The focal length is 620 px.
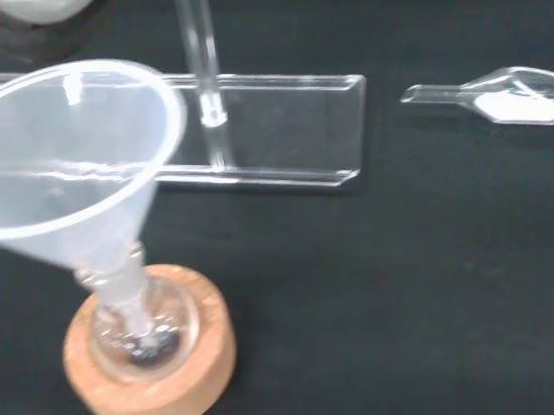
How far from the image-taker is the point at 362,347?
1.043 feet

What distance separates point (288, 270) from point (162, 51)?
23.7 cm

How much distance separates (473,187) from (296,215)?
108mm

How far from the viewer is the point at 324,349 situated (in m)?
0.319

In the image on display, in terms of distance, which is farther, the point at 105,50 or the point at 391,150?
the point at 105,50

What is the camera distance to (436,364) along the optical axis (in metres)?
0.309

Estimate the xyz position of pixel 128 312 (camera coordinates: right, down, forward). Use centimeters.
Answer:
(-6.5, 4.6, 26.7)

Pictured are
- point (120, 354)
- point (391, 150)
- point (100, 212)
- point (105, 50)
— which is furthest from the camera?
point (105, 50)

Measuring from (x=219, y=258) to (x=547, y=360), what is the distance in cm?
18.0

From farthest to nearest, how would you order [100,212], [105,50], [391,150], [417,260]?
[105,50] → [391,150] → [417,260] → [100,212]

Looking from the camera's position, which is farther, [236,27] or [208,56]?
[236,27]

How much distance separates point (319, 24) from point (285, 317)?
10.47 inches

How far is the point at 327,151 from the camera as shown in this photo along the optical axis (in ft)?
1.336

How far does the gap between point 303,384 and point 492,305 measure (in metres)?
0.108

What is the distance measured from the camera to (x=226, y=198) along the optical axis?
0.391 m

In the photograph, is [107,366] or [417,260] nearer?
[107,366]

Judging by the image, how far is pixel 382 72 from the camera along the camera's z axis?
45.5 cm

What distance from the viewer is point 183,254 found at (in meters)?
0.367

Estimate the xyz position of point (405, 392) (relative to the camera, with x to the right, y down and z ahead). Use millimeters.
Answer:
(62, 90, 301)

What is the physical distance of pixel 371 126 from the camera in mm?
421

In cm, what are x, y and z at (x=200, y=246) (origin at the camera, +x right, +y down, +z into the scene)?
(-4.6, 2.3, 37.0)

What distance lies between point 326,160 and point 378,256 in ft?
0.264

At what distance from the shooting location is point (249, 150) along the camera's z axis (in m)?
0.414
